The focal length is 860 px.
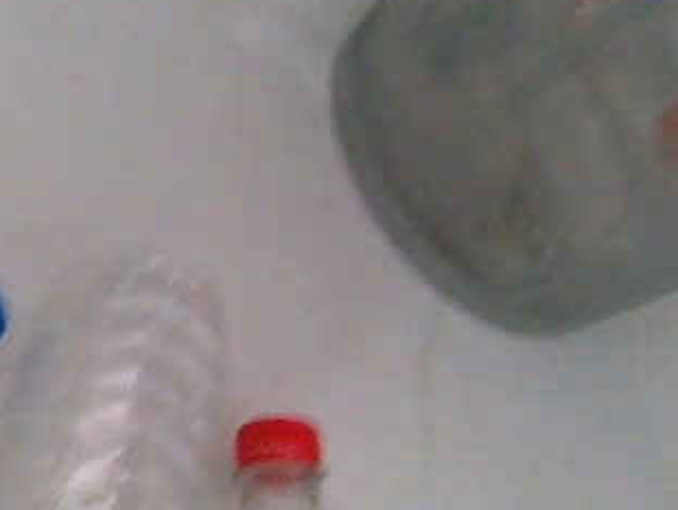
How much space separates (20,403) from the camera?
0.238 meters

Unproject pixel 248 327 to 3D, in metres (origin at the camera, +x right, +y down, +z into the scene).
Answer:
(-0.038, 0.030, 0.351)

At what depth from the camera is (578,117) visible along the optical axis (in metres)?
0.374

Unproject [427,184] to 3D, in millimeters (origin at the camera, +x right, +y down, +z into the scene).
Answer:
(40, -32, 411)

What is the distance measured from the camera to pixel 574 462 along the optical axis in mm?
439

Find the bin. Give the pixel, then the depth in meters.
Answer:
[620,101], 0.363 meters

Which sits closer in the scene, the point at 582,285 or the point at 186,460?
the point at 186,460

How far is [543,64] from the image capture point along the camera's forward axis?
0.386 metres

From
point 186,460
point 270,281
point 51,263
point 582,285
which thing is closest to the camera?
point 186,460

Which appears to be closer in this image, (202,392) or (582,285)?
(202,392)

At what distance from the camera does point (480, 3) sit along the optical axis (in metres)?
0.405

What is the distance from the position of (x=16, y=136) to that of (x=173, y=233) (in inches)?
2.86

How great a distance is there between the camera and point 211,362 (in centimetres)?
26.2

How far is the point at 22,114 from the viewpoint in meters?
0.331

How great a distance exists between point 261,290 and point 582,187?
13.9cm

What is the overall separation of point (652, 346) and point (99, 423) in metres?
0.394

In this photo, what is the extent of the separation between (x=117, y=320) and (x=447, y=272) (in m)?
0.213

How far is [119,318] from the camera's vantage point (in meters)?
0.251
